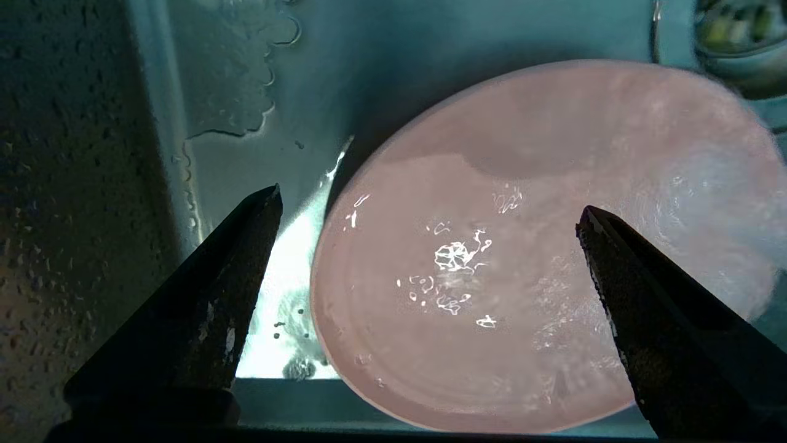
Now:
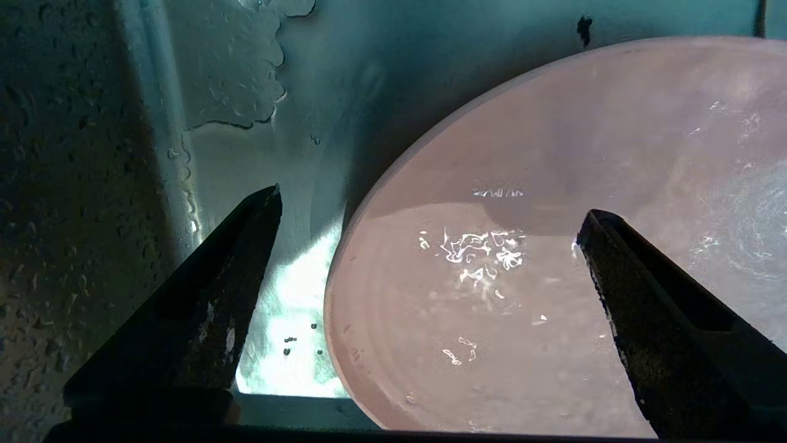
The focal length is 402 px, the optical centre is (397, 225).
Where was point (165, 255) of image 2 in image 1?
[169, 248]
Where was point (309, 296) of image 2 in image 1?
[296, 284]
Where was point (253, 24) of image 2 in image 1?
[246, 49]
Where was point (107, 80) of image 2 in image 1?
[124, 97]
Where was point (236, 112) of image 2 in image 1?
[231, 123]
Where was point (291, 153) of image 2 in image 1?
[278, 156]
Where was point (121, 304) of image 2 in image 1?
[133, 289]
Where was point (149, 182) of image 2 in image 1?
[155, 183]
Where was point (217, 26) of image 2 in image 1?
[216, 51]
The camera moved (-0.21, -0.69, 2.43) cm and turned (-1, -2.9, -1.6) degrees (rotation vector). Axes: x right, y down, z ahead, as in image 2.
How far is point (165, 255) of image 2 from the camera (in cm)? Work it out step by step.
Same point in image 1: (169, 248)
Lens distortion: small
With the camera's turn undone = (169, 248) rotated by (1, 2.9, 1.6) degrees = (195, 235)
Parallax in x = 195 - 165 = 30 px
Pixels from centre = 195 - 397 = -202 px
Depth = (focal length × move right - pixels from centre × move ahead) / parallax = (402 × (-0.21) - (-202) × 2.43) / 30 = (-84.42 - (-490.86)) / 30 = 406.44 / 30 = 13.5 cm
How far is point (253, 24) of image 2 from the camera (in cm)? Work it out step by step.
Same point in image 1: (246, 49)
Lens distortion: small
With the camera's turn undone = (246, 49) rotated by (1, 2.9, 1.6) degrees = (273, 40)
Parallax in x = 273 - 253 = 20 px
Pixels from centre = 273 - 397 = -124 px
Depth = (focal length × move right - pixels from centre × move ahead) / parallax = (402 × (-0.21) - (-124) × 2.43) / 20 = (-84.42 - (-301.32)) / 20 = 216.9 / 20 = 10.8 cm
